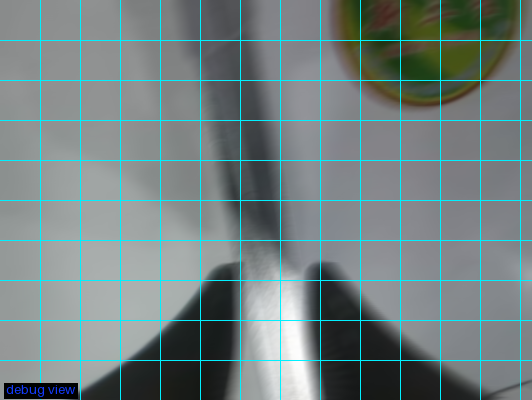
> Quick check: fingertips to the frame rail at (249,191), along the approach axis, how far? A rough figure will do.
2 cm
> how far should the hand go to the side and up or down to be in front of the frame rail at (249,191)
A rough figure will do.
left 1 cm, up 3 cm
